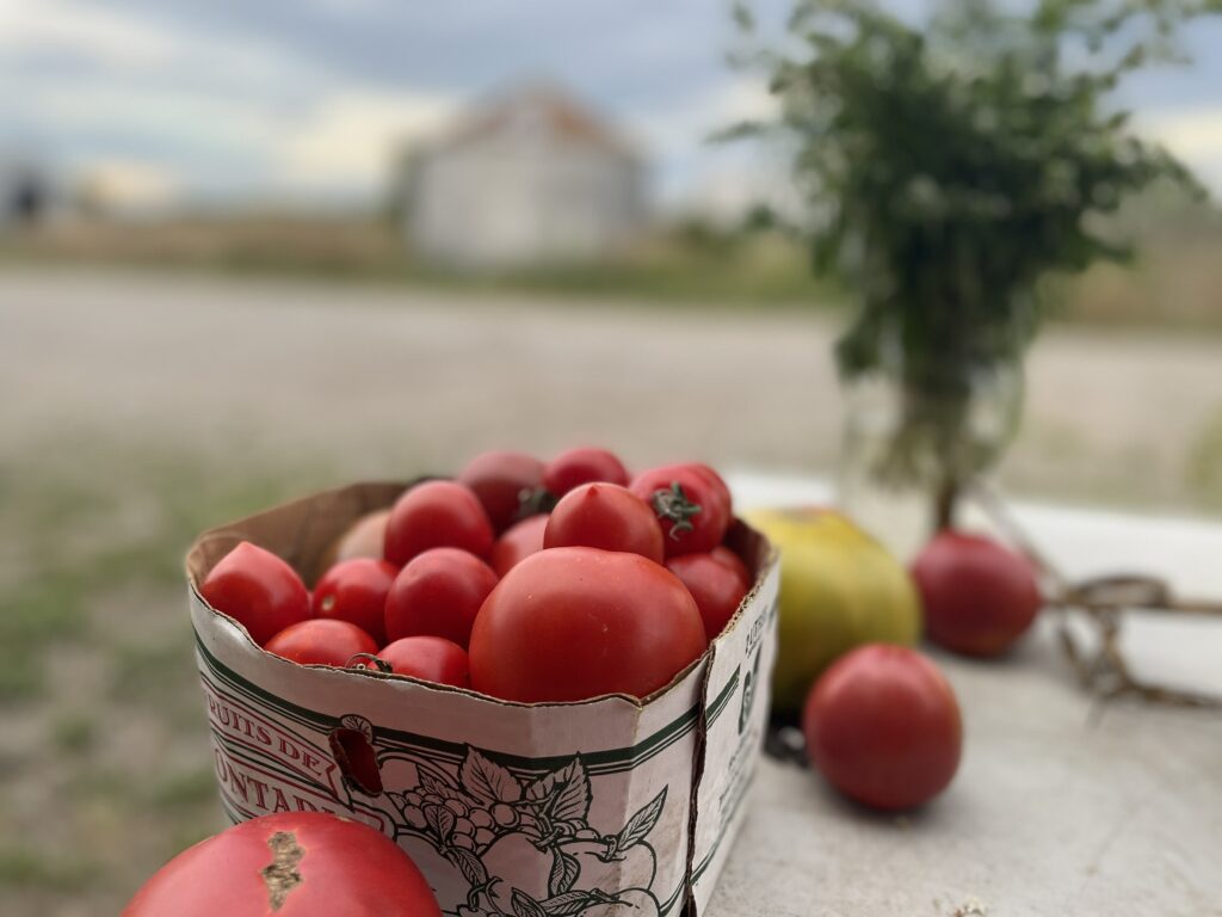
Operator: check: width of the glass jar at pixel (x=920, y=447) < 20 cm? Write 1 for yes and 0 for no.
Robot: 1
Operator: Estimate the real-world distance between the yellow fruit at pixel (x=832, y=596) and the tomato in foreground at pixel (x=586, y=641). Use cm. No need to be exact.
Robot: Approximately 23 cm.
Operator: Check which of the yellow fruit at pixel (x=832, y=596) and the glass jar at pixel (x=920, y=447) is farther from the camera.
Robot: The glass jar is further.
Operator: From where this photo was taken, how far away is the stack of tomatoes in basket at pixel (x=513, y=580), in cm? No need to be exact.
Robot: Maybe 49 cm.
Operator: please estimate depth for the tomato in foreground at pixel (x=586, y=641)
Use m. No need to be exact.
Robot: Maybe 0.48 m.
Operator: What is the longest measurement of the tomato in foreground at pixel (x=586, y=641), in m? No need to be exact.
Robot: 0.07 m or so.
